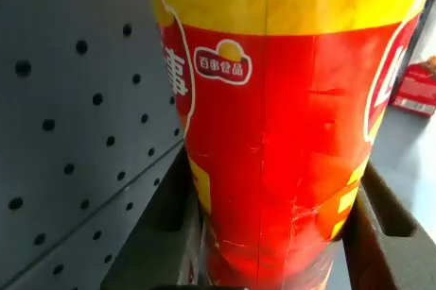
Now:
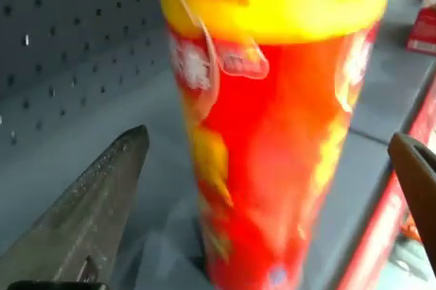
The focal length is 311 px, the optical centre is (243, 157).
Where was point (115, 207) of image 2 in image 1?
on the gripper
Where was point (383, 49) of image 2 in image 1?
out of view
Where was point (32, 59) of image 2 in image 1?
[8, 248]
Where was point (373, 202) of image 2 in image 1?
out of view
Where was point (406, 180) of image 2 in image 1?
on the gripper
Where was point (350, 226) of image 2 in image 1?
out of view
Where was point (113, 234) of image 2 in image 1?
on the gripper
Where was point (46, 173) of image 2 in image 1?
out of view
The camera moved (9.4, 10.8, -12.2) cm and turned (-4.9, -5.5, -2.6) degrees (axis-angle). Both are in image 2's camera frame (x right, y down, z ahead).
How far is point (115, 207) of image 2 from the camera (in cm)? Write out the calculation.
Same point in image 1: it moves with the camera, so can't triangulate
Depth by eye ≈ 9.4 cm
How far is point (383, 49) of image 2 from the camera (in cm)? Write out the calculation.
Same point in image 1: out of view, so can't triangulate
Depth by eye ≈ 42.0 cm
